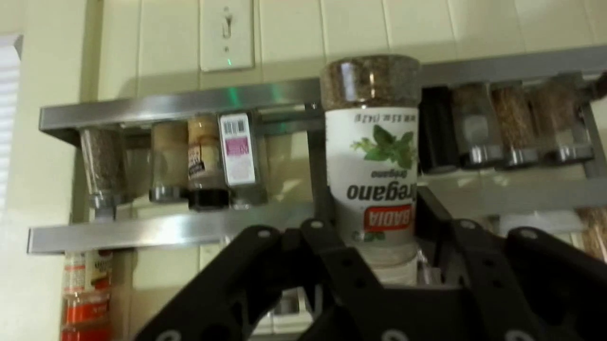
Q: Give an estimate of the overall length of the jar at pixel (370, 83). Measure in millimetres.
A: ~86 millimeters
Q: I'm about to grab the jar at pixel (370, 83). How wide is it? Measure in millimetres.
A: ~38 millimeters
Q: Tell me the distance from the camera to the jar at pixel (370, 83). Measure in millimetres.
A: ~139 millimeters
